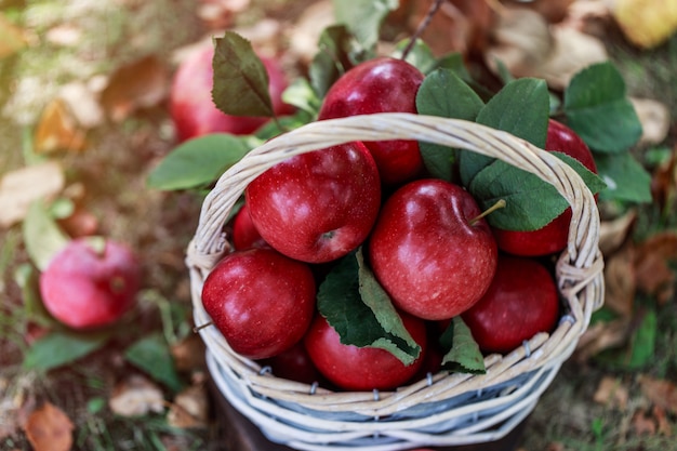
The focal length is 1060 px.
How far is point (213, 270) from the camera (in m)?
0.61
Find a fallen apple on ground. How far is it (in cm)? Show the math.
Pixel: (91, 282)
Edge pixels: (43, 303), (137, 262)
Size in pixels = sqrt((137 - 43)^2 + (303 - 262)^2) = 103 px
True size ≈ 7.3 cm
Depth = focal length * true size / size in pixels = 1060 * 7.3 / 103 = 75.1 cm
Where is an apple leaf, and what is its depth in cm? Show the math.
Pixel: (525, 195)
Edge pixels: (476, 198), (604, 186)
Size in pixels = sqrt((604 - 476)^2 + (198 - 186)^2) = 129 px
True size ≈ 7.1 cm
Depth = focal length * true size / size in pixels = 1060 * 7.1 / 129 = 58.3 cm
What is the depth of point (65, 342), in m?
0.77
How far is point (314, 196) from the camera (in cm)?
56.7
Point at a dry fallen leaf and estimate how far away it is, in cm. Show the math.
Pixel: (542, 48)
Edge pixels: (493, 37), (606, 60)
Size in pixels = sqrt((606 - 493)^2 + (60 - 37)^2) = 115 px
True size ≈ 9.5 cm
Depth = focal length * true size / size in pixels = 1060 * 9.5 / 115 = 87.6 cm
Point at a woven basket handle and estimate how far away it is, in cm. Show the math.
Pixel: (385, 132)
Edge pixels: (220, 177), (573, 171)
Size in pixels = sqrt((573 - 220)^2 + (177 - 171)^2) = 353 px
True size ≈ 17.8 cm
Depth = focal length * true size / size in pixels = 1060 * 17.8 / 353 = 53.5 cm
